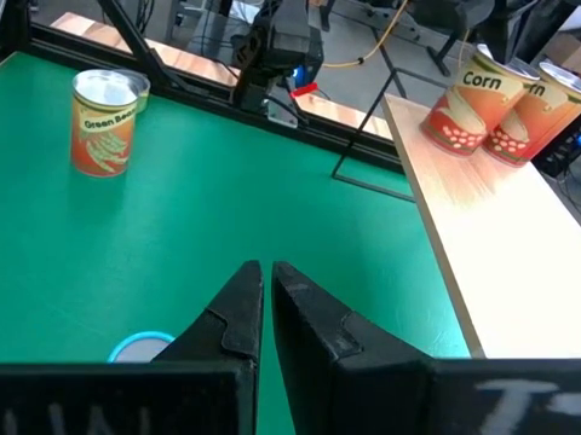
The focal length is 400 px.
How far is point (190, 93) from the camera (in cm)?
60.9
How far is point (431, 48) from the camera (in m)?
3.835
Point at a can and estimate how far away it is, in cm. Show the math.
Pixel: (490, 85)
Opposite edges: (454, 84), (501, 118)
Span in the image = √((501 - 454)² + (118 - 84)²) = 58 px
Real span ≈ 6.2 cm
Distance = focal length · real span / span in the image = 400 · 6.2 / 58 = 42.8 cm
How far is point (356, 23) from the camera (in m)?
3.989
